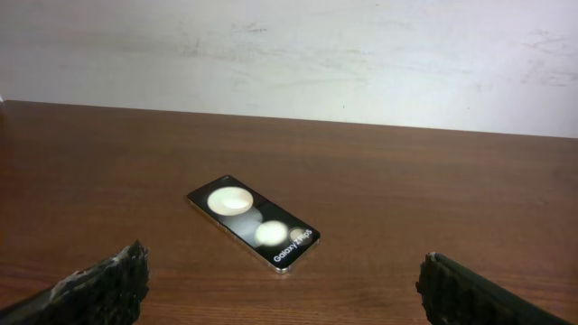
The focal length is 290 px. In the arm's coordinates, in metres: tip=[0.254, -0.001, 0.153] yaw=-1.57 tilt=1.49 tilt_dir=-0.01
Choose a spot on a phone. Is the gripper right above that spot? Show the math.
Phone: at (274, 234)
Going straight down, the gripper lands: below the picture
Gap right in the picture ≈ -0.007 m
Gap up in the picture ≈ 0.179 m
Picture right, in the arm's axes = (cos(yaw), sin(yaw)) = (cos(-1.57), sin(-1.57)) = (0.001, -1.000)
Picture up, in the arm's axes = (-sin(yaw), cos(yaw)) = (1.000, 0.001)
Move = gap right * picture right + gap up * picture up = -0.007 * (0.001, -1.000) + 0.179 * (1.000, 0.001) = (0.179, 0.007) m
New position = tip + move = (0.254, -0.001) + (0.179, 0.007) = (0.433, 0.006) m
Length of the move = sqrt(0.179^2 + 0.007^2) = 0.179 m
Lined up (within 0.02 m)? 0.179 >= 0.02, so no
